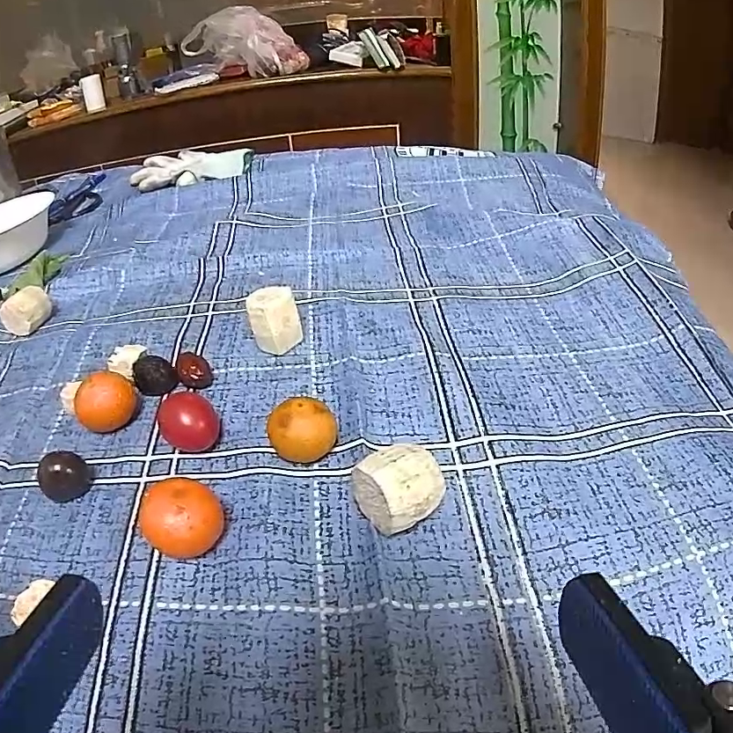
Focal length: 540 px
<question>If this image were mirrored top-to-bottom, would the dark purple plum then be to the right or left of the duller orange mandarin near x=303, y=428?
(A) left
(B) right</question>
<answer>(A)</answer>
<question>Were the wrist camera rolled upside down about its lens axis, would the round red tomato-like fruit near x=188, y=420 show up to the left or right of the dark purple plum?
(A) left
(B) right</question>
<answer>(A)</answer>
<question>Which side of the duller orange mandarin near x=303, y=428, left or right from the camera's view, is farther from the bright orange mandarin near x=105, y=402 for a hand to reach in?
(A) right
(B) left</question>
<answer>(A)</answer>
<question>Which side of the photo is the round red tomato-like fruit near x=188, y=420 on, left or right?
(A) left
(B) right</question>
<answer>(A)</answer>
